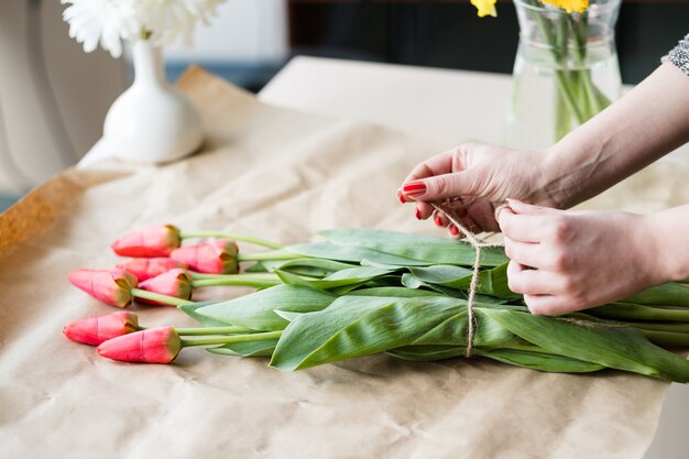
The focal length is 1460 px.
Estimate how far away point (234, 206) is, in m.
1.46
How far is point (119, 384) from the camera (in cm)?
115.6
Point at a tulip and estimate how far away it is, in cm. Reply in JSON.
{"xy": [172, 342], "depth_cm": 116.3}
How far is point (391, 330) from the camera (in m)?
1.13
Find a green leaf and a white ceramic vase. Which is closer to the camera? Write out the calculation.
Green leaf: at (359, 329), depth ~ 113.1 cm
White ceramic vase: at (151, 115), depth ~ 153.3 cm
Compare the depths: 113.1 < 153.3
Answer: green leaf
